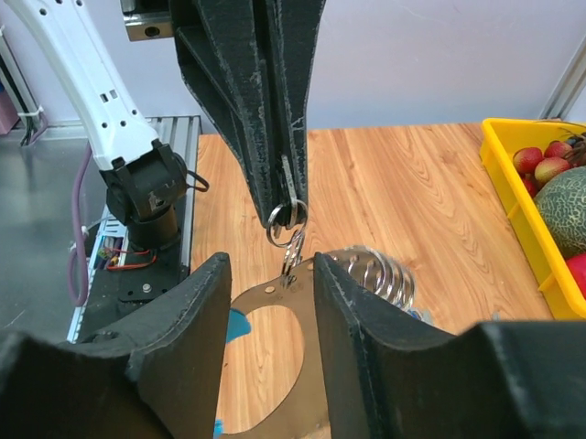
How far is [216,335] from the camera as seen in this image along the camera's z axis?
0.11 meters

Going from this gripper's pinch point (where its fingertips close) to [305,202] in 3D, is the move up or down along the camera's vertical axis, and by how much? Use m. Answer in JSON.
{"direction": "up", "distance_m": 0.023}

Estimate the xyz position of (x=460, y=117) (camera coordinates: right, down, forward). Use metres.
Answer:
(0.341, -0.209, 0.815)

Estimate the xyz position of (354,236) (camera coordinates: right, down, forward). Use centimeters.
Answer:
(8.6, 2.4, 55.4)

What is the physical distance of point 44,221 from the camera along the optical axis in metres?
0.54

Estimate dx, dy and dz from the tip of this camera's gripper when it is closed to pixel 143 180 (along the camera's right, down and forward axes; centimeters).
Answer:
(-14.8, -5.9, 26.3)

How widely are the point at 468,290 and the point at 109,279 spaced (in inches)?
17.65

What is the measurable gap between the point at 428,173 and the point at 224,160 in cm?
34.1

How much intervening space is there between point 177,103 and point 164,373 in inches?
28.99

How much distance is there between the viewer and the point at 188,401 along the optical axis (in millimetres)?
76

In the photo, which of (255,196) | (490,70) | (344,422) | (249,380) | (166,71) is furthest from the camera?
(490,70)

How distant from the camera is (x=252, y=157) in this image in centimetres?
13.0

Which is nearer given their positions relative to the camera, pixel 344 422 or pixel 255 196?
pixel 344 422

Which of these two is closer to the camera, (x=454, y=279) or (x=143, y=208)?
(x=143, y=208)

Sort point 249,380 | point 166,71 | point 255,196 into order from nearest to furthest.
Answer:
1. point 255,196
2. point 249,380
3. point 166,71

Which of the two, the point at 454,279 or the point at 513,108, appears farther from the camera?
the point at 513,108

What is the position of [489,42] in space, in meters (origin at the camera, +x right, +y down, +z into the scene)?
(0.350, -0.316, 0.710)

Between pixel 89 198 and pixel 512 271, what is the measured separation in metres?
0.61

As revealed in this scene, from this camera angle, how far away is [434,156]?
69.0 cm

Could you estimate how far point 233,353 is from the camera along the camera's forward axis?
429 mm

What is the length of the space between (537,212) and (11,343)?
22.95 inches

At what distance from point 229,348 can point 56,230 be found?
308 millimetres

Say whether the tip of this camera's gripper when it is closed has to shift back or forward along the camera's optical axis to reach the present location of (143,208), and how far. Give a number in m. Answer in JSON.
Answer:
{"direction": "forward", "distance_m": 0.267}

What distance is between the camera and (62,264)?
495mm

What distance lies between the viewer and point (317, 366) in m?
0.42

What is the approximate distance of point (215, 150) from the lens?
0.68m

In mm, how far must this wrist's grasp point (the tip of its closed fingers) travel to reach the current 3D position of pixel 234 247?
388
